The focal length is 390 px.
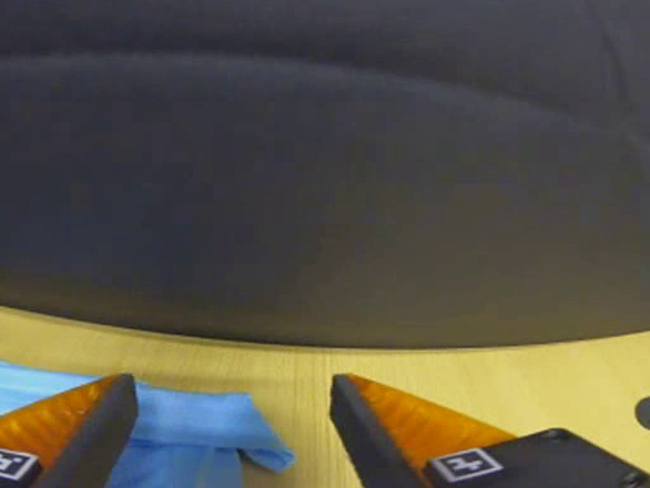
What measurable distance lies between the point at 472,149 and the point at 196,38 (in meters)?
0.144

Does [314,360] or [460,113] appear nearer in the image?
[460,113]

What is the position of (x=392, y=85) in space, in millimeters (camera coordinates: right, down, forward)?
(34, -78, 156)

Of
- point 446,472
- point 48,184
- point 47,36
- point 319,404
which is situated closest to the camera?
point 446,472

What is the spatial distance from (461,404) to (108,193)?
28.9 cm

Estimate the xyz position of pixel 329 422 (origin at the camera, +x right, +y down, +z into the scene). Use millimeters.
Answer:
(10, 132, 228)

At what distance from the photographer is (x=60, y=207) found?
0.596 feet

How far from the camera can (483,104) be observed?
164 millimetres

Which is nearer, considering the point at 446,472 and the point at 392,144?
the point at 446,472

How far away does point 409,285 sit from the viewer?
24.8 cm

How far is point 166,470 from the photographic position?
0.530 feet

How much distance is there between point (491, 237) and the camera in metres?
0.224

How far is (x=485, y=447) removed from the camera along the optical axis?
81 mm

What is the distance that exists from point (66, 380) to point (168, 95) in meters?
0.220

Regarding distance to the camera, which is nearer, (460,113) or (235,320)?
(460,113)

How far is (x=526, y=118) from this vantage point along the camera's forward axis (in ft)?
0.556

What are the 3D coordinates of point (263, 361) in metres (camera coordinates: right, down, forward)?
(-0.043, 0.101, 0.276)

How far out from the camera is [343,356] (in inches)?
11.54

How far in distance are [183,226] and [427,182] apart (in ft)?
0.441

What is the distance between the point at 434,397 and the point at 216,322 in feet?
0.588

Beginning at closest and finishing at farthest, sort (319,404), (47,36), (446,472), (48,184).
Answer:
(446,472) < (47,36) < (48,184) < (319,404)

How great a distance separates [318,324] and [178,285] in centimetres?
10.4

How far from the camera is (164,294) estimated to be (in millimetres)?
242
